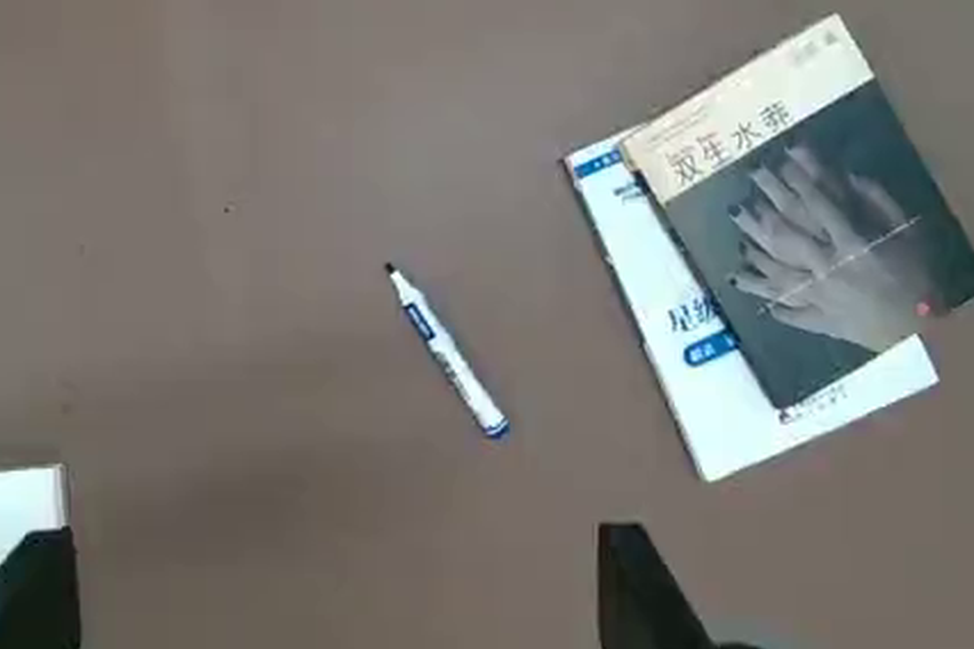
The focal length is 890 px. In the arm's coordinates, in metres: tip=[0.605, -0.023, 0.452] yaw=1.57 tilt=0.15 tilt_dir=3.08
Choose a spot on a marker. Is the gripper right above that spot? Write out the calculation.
Marker: at (440, 341)
Going straight down, the gripper lands at: (378, 325)
Error right in the image ≈ 0.040 m
Error up in the image ≈ -0.011 m
Image right, in the arm's axes = (cos(yaw), sin(yaw)) = (cos(1.57), sin(1.57)) = (0.001, 1.000)
Image up, in the arm's axes = (-sin(yaw), cos(yaw)) = (-1.000, 0.001)
Move = error right × image right + error up × image up = 0.040 × (0.001, 1.000) + (-0.011) × (-1.000, 0.001) = (0.011, 0.040) m
New position = tip + move = (0.605, -0.023) + (0.011, 0.040) = (0.616, 0.017) m
Length of the move = √(0.011² + 0.040²) = 0.041 m
Lined up (within 0.02 m)? 0.041 ≥ 0.02, so no
